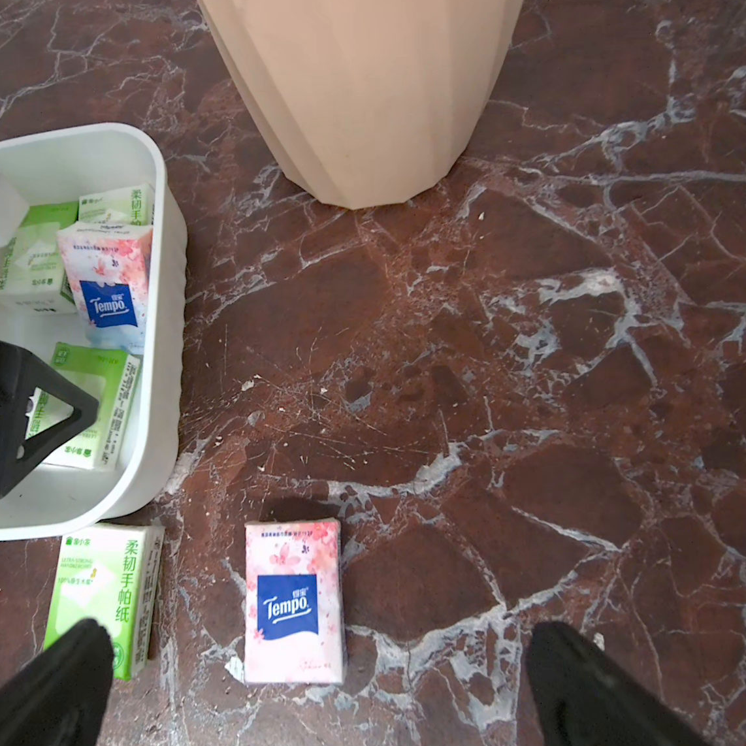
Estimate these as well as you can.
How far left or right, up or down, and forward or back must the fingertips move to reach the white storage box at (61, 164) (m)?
0.186 m to the left / 0.079 m up / 0.282 m forward
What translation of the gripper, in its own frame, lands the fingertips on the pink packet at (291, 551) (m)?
0.016 m to the left / 0.095 m down / 0.114 m forward
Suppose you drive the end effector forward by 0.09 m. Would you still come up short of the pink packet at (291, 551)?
yes
